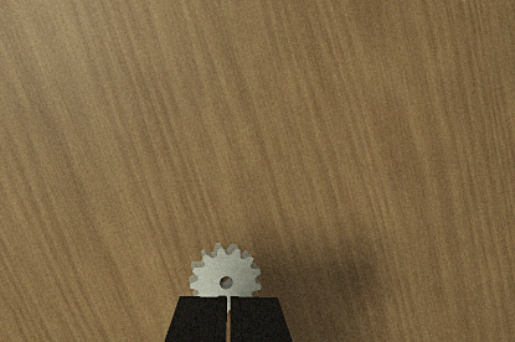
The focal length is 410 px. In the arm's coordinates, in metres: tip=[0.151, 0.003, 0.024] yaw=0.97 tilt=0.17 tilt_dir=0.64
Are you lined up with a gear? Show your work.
Gear: at (225, 267)
Where the gripper would land: (198, 243)
Error right in the picture ≈ 0.011 m
Error up in the picture ≈ -0.009 m
Picture right, in the arm's axes = (cos(yaw), sin(yaw)) = (cos(0.97), sin(0.97)) = (0.565, 0.825)
Picture up, in the arm's axes = (-sin(yaw), cos(yaw)) = (-0.825, 0.565)
Move = error right × picture right + error up × picture up = 0.011 × (0.565, 0.825) + (-0.009) × (-0.825, 0.565) = (0.014, 0.004) m
Target = tip + move = (0.151, 0.003) + (0.014, 0.004) = (0.165, 0.007) m
Distance to move = √(0.014² + 0.004²) = 0.015 m
Lined up (within 0.02 m)? 0.015 < 0.02, so yes
